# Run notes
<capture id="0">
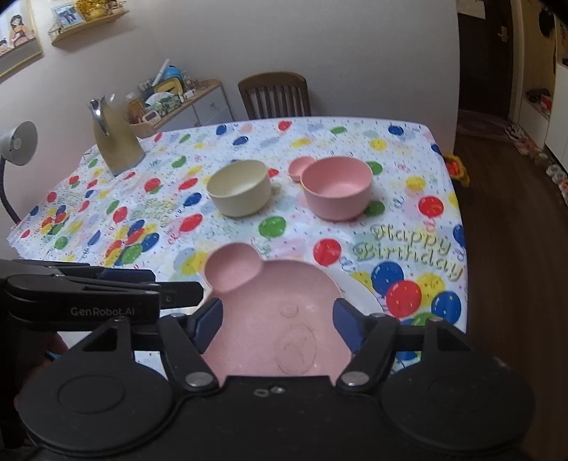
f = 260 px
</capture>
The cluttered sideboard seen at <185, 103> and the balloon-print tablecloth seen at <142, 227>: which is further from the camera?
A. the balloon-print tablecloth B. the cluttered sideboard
B.
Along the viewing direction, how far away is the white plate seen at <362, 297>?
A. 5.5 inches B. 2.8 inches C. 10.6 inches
C.
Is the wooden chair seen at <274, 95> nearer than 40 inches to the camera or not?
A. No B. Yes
A.
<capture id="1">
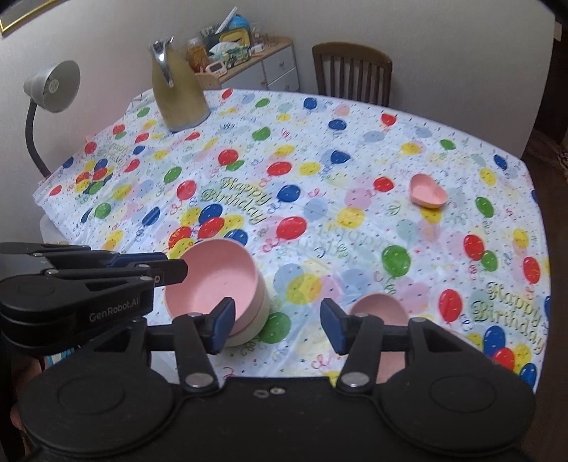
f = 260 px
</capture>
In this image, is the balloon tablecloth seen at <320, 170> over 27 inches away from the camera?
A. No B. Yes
A.
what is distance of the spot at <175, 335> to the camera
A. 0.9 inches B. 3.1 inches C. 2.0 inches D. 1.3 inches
B.
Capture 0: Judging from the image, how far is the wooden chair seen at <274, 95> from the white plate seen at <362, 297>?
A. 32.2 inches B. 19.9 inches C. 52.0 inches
C.
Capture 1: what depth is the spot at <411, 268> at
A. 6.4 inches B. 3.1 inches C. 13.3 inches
C.
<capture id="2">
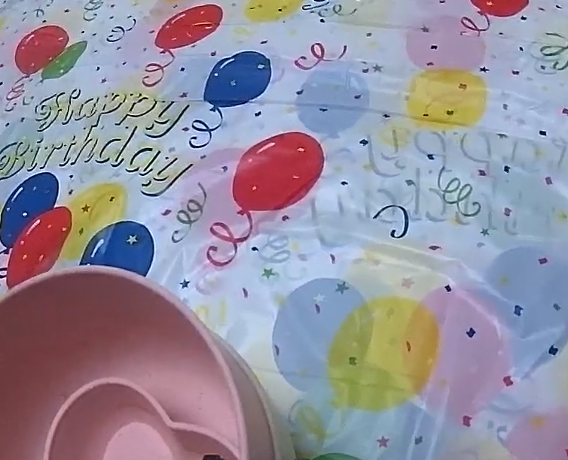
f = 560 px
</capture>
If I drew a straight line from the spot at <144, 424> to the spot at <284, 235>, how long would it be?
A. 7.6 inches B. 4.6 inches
B.
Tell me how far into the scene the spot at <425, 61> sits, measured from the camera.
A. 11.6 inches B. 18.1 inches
A.
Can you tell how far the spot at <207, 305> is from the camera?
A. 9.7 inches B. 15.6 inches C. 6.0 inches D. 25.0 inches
A.
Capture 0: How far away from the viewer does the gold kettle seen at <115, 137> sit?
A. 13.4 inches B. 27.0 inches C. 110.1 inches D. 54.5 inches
B.
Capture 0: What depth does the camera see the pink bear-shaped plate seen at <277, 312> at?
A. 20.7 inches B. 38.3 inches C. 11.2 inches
C.
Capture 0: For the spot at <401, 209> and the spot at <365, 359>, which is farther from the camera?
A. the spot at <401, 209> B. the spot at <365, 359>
A.
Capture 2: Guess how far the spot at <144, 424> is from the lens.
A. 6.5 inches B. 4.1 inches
A.
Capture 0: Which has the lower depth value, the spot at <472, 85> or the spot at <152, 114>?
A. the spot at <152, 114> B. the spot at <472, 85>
A.
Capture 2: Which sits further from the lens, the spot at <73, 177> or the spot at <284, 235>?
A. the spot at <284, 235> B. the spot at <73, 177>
B.
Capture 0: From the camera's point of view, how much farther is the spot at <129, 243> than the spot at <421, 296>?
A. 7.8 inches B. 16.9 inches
A.
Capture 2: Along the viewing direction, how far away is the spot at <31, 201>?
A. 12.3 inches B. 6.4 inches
A.
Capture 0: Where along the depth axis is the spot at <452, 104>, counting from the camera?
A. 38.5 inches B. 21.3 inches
A.
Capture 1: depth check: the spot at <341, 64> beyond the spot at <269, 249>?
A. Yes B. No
A.
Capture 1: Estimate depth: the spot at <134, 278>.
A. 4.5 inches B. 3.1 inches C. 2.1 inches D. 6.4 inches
A.
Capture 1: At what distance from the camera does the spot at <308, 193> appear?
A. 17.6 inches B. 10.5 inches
A.
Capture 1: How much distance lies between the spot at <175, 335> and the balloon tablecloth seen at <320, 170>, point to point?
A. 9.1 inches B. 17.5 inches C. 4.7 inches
B.
